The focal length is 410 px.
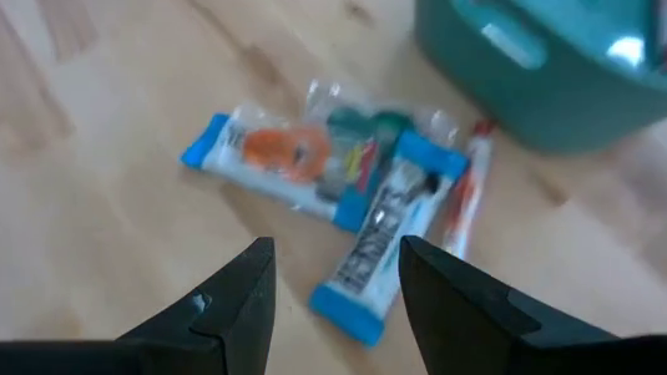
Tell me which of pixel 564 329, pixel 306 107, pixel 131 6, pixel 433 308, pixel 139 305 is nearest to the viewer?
pixel 564 329

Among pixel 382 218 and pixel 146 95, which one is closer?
pixel 382 218

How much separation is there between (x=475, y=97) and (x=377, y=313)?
0.387 ft

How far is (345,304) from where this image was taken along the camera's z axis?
0.174 m

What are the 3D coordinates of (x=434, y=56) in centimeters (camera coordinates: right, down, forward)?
(5.3, -6.9, 21.6)

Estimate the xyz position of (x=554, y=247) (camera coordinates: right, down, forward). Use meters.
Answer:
(0.100, 0.027, 0.191)

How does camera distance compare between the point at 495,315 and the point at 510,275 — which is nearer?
the point at 495,315

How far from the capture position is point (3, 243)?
193 millimetres

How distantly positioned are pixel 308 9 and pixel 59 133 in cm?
15.9

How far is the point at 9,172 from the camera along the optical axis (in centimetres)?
20.7

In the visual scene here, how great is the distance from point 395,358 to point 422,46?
15.8 centimetres

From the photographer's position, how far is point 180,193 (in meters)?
0.202

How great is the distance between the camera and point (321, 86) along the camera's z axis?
223mm

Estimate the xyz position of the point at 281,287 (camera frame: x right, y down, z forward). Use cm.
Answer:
(-2.4, 4.6, 18.5)

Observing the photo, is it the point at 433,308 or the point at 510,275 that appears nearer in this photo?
the point at 433,308

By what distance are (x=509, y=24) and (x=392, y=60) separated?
0.270ft

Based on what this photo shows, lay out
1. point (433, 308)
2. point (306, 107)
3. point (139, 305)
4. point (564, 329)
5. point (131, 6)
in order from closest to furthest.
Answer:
point (564, 329), point (433, 308), point (139, 305), point (306, 107), point (131, 6)

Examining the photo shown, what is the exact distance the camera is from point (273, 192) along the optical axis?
19.4cm

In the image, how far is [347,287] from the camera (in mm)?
175

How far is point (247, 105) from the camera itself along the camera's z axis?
8.65 inches

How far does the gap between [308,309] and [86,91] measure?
0.176 meters

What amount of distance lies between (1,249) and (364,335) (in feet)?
0.599

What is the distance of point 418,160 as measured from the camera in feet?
0.639
